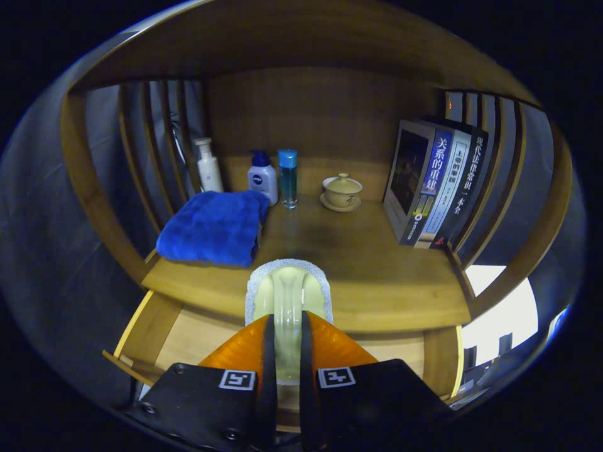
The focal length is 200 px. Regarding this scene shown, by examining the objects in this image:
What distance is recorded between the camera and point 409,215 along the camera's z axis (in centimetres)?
31.4

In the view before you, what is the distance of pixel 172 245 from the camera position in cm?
28.3

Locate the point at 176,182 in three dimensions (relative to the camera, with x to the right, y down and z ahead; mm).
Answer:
(-263, -106, 360)

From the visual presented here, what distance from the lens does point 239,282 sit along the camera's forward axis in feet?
0.93

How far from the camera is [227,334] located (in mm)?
293

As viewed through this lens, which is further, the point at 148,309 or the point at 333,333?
the point at 148,309

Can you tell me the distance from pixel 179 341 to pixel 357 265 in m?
0.36

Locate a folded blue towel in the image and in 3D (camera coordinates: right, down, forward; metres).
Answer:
[214,227], at (-0.141, 0.003, 0.308)

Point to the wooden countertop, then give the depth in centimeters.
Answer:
(376,276), 28.6 centimeters

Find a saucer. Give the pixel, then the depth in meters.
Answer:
[348,209], 0.439 meters

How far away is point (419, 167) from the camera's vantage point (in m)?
0.27

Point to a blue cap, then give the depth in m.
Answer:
[261, 159], 0.414 m

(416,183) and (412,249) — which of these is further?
(412,249)

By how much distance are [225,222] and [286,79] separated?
38.4 centimetres

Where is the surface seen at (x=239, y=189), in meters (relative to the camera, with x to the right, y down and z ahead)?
(-0.178, -0.119, 0.552)

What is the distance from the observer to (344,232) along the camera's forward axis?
386mm

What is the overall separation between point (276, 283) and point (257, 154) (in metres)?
0.35

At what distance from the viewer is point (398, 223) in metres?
0.36

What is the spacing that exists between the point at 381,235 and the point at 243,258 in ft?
0.85

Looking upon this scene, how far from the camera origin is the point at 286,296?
0.459 feet

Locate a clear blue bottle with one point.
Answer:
(288, 177)

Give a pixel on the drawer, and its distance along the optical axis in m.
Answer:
(194, 339), 0.273 m

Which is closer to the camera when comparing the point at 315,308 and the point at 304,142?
the point at 315,308
